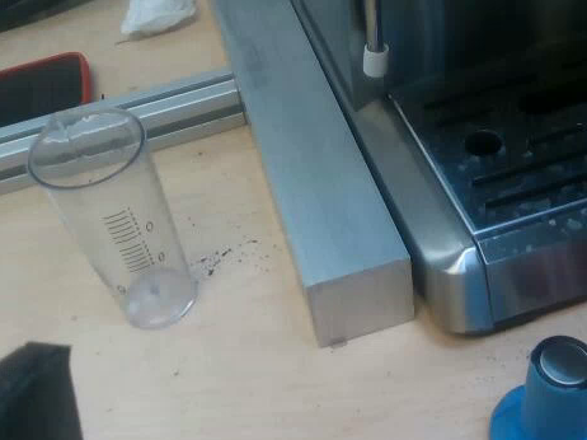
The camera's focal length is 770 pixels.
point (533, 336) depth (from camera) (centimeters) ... 37
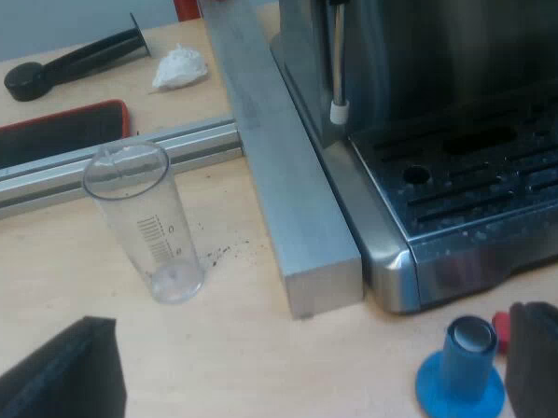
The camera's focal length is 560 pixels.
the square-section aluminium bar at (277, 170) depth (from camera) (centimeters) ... 42
